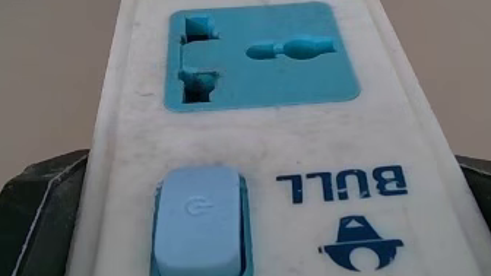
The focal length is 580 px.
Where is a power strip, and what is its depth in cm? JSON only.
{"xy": [287, 256], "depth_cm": 7.0}
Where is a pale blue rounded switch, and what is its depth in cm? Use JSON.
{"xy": [199, 212], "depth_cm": 7.2}
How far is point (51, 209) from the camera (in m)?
0.07
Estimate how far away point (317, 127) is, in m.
0.09
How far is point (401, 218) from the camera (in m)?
0.07
